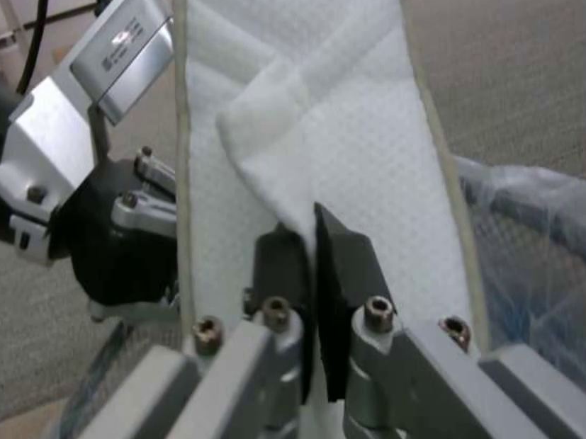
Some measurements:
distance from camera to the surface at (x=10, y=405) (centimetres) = 56.1
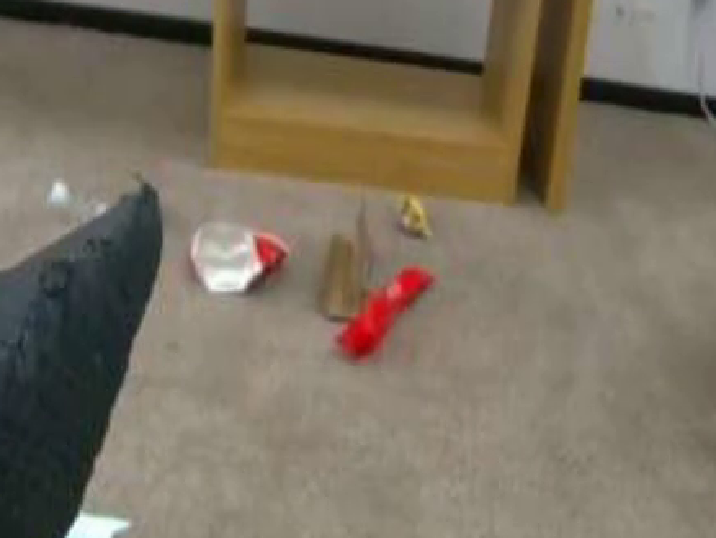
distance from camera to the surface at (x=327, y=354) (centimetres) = 106.6
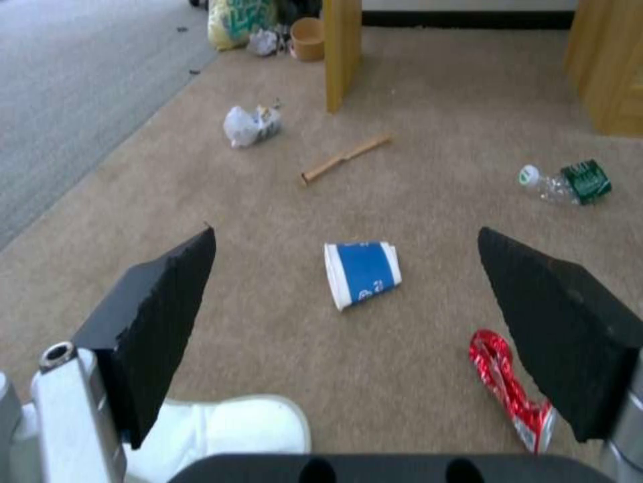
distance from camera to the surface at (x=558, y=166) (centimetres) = 69.2
